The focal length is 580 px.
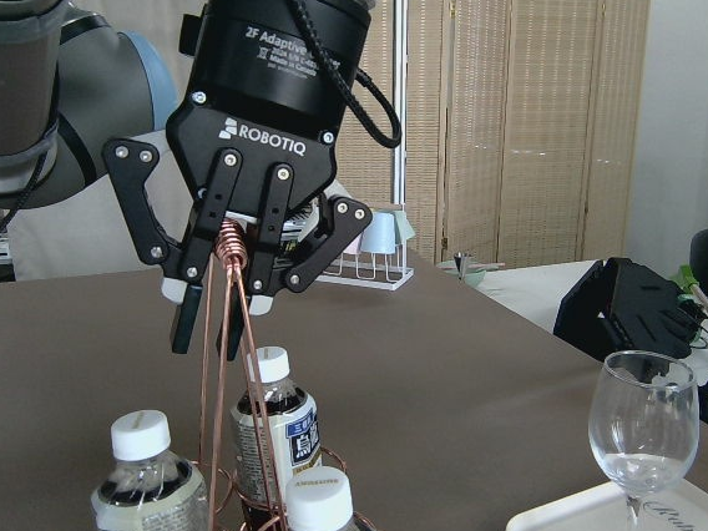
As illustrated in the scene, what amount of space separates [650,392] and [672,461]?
2.18 inches

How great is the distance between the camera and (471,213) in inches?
86.96

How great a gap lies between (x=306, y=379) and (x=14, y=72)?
0.589 m

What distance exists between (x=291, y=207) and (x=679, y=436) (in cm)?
33.1

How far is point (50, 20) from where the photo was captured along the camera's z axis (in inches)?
12.86

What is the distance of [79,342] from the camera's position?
99.2cm

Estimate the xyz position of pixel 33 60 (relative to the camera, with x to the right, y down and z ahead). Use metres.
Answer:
(-0.196, -0.125, 0.354)

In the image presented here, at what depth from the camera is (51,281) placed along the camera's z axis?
4.357 feet

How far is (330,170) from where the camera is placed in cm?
28.7

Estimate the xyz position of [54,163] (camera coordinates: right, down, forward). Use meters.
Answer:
(-0.256, -0.087, 0.497)

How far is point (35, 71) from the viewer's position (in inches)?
14.38

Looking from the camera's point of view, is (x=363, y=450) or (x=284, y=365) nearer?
(x=284, y=365)

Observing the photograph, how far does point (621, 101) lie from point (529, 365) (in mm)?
1971

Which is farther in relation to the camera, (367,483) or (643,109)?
(643,109)

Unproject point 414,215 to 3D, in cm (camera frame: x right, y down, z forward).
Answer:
(21.7, -18.1, 205.9)

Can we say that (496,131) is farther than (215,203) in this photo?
Yes

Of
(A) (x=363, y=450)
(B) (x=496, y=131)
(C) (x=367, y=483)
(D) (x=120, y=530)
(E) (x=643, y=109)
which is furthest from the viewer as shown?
(E) (x=643, y=109)

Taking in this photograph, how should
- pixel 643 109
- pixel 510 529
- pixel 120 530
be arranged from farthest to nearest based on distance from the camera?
pixel 643 109 > pixel 510 529 > pixel 120 530

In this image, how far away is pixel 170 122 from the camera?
10.53 inches

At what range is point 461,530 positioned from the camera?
552mm

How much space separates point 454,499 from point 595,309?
659 mm

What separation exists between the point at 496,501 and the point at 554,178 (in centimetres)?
200.5

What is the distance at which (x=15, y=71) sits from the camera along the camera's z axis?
0.356m
